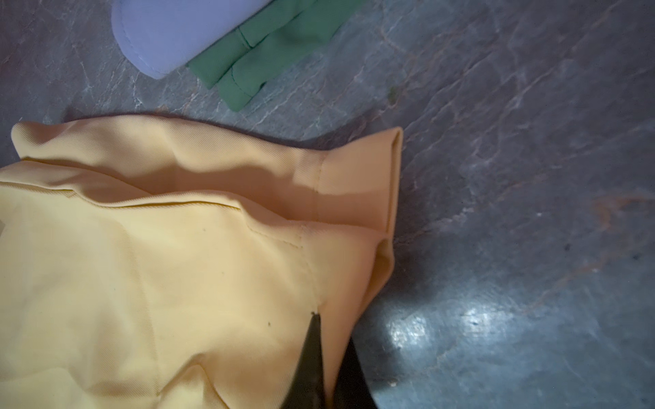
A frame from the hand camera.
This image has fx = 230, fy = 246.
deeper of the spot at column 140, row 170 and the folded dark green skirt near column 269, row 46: the spot at column 140, row 170
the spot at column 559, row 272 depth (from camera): 4.0 inches
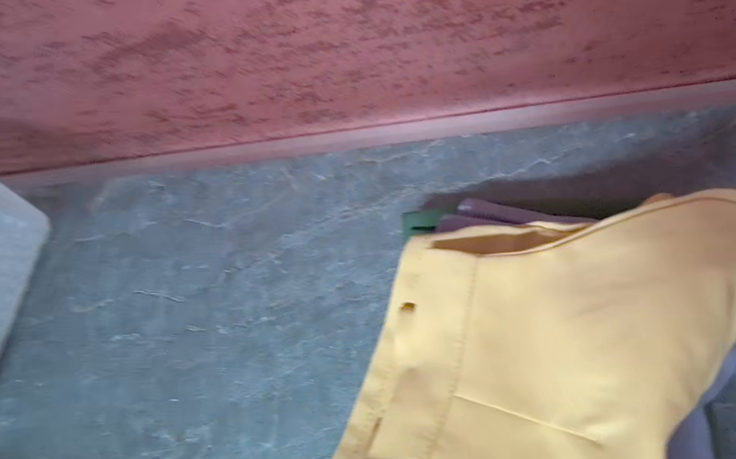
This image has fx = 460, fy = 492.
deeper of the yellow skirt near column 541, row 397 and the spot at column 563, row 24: the spot at column 563, row 24
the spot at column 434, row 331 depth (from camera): 11.0 inches
